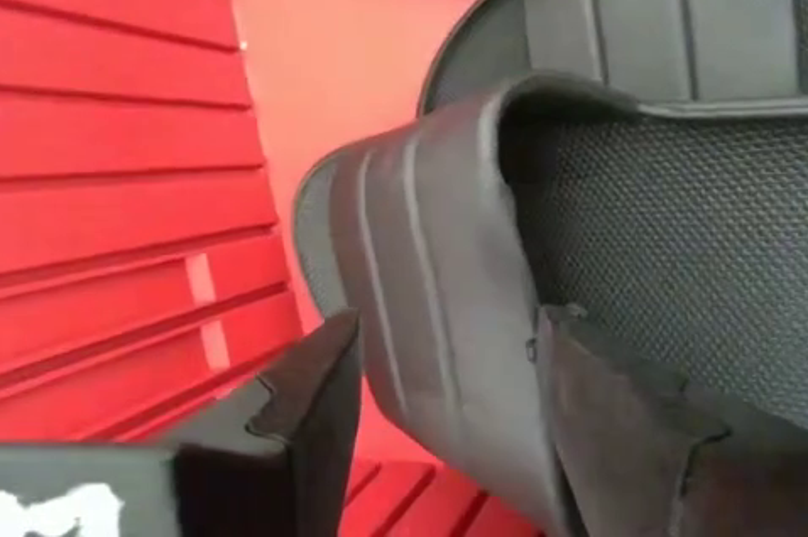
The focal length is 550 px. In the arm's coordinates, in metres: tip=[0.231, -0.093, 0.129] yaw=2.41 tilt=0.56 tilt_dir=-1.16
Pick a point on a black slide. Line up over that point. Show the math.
Black slide: at (687, 14)
Spot straight below the gripper: (479, 309)
Offset right in the picture ≈ 0.036 m
Offset up in the picture ≈ 0.075 m
Picture right, in the arm's axes = (cos(yaw), sin(yaw)) = (cos(2.41), sin(2.41)) = (-0.744, 0.668)
Picture up, in the arm's axes = (-sin(yaw), cos(yaw)) = (-0.668, -0.744)
Move = offset right * picture right + offset up * picture up = 0.036 * (-0.744, 0.668) + 0.075 * (-0.668, -0.744) = (-0.077, -0.032) m
New position = tip + move = (0.231, -0.093) + (-0.077, -0.032) = (0.154, -0.125) m
Length of the move = sqrt((-0.077)^2 + (-0.032)^2) = 0.083 m
Lined up to begin with (within 0.02 m)? 0.083 >= 0.02, so no
